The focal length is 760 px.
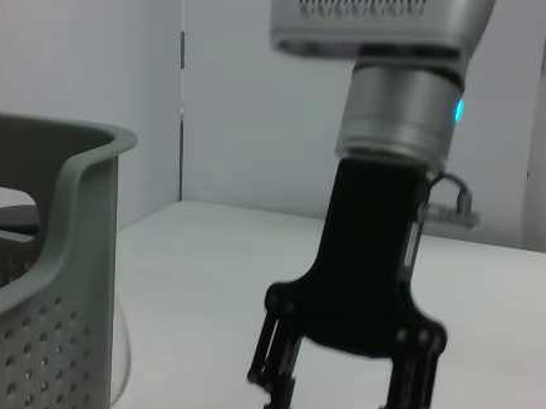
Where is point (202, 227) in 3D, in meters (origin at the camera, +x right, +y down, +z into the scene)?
(-0.076, 0.025, 0.821)

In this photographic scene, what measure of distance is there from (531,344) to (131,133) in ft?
1.253

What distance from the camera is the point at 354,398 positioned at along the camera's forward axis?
493mm

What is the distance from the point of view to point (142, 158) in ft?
2.741

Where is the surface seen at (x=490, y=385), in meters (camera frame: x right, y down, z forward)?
(0.141, 0.118, 0.519)

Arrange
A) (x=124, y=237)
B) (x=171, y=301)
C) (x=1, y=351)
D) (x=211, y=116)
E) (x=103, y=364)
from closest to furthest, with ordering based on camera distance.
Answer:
(x=1, y=351)
(x=103, y=364)
(x=171, y=301)
(x=124, y=237)
(x=211, y=116)

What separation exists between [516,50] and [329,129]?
20.7 centimetres

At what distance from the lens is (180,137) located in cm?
91.5

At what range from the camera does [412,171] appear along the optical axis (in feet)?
1.146

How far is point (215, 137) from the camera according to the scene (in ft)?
2.969

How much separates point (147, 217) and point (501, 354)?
426 mm

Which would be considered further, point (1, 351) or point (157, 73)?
point (157, 73)

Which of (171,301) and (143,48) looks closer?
(171,301)

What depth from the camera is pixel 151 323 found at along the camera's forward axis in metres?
0.583

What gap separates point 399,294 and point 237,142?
1.871 feet

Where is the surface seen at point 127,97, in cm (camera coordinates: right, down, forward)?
(-15.2, -11.3, 79.1)

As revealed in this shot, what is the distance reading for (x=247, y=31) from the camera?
2.842 ft

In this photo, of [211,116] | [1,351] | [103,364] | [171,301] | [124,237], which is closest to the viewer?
[1,351]

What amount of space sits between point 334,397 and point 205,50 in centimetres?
50.8

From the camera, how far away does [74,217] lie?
27.5cm

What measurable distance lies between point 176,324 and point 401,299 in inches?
10.74

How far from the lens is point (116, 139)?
1.032 ft

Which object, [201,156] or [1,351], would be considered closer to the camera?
[1,351]
